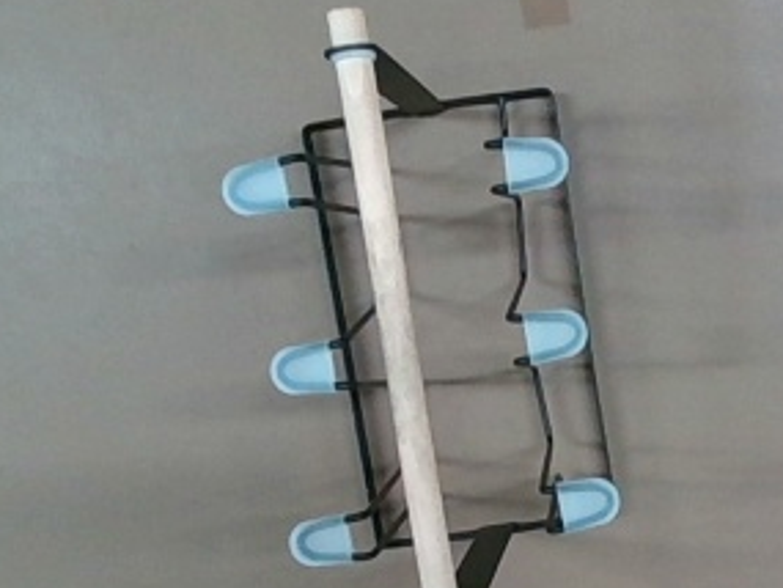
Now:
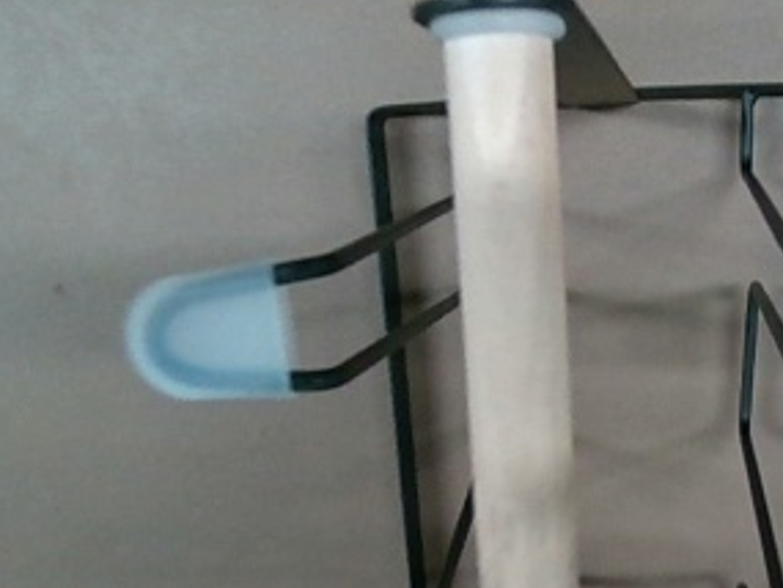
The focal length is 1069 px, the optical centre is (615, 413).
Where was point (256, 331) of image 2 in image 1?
[271, 184]
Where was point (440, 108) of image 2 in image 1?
[341, 122]
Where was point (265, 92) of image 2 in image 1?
[243, 123]
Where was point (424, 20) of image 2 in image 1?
[327, 56]
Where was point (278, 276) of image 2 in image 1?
[277, 164]
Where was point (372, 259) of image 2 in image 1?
[312, 210]
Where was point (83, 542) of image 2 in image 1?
[153, 395]
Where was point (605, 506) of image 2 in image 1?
[455, 336]
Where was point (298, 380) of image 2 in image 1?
[288, 205]
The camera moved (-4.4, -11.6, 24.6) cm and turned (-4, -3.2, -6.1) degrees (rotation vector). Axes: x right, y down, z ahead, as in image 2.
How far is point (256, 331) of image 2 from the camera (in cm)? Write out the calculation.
In image 1: (271, 184)
Lens distortion: small
Without the rotation = (271, 184) rotated by (4, 3.2, 6.1) degrees = (360, 77)
Shift in y = 77 − 331 = -254 px
Pixels from centre = 77 − 413 = -336 px
Depth = (focal length × move down − pixels from centre × move ahead) ÷ shift = (1069 × (-11.6) − (-336) × 24.6) ÷ (-254) = (-12400.4 − (-8265.6)) ÷ (-254) = -4134.8 ÷ (-254) = 16.3 cm
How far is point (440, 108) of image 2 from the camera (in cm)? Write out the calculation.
In image 1: (341, 122)
Lens distortion: small
Without the rotation = (341, 122) rotated by (4, 3.2, 6.1) degrees = (435, 19)
Shift in y = 19 − 108 = -89 px
Pixels from centre = 19 − 413 = -394 px
Depth = (focal length × move down − pixels from centre × move ahead) ÷ shift = (1069 × (-11.6) − (-394) × 24.6) ÷ (-89) = (-12400.4 − (-9692.4)) ÷ (-89) = -2708 ÷ (-89) = 30.4 cm
